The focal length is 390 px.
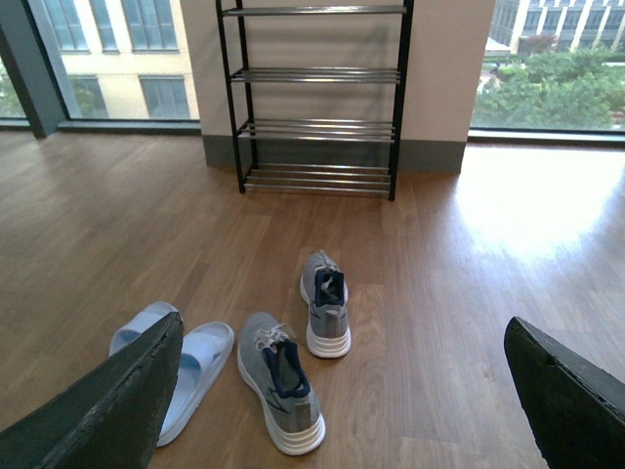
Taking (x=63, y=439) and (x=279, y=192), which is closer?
(x=63, y=439)

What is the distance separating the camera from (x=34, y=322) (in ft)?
2.68

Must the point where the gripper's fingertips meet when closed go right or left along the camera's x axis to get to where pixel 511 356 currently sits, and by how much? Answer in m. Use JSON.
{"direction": "right", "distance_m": 0.042}

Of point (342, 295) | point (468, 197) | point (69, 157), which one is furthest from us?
point (69, 157)

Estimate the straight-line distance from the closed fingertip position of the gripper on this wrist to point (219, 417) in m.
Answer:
0.63

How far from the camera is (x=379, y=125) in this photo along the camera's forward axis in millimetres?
1321

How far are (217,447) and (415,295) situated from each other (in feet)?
1.65

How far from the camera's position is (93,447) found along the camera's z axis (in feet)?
0.21

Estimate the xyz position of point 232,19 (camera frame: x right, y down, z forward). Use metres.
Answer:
(-0.250, -0.689, 1.209)

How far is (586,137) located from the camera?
1.61 meters

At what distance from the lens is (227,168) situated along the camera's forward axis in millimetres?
1496

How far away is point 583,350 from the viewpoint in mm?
725

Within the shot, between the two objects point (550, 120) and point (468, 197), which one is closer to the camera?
point (468, 197)

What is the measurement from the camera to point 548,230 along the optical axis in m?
1.11

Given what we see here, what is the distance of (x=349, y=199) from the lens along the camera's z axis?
1.27 metres

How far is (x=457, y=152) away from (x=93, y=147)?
59.80 inches

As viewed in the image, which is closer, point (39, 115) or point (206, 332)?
point (206, 332)

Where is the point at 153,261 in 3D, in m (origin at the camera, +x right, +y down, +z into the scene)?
(-0.404, 0.056, 0.986)

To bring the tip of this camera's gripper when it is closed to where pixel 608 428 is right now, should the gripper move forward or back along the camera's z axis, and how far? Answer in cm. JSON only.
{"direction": "back", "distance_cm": 3.2}

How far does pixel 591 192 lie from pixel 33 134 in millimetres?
2359

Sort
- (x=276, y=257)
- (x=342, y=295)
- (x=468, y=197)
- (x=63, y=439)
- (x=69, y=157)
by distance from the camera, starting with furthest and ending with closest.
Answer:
(x=69, y=157) → (x=468, y=197) → (x=276, y=257) → (x=342, y=295) → (x=63, y=439)

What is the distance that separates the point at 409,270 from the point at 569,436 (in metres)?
0.89

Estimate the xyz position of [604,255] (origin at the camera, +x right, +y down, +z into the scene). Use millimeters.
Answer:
(755, 42, 995)

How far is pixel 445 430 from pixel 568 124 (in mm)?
1582

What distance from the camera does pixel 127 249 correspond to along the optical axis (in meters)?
1.03

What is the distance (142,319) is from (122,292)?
166mm

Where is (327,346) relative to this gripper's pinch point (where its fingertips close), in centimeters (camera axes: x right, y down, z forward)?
(2.0, 17.6, 62.1)
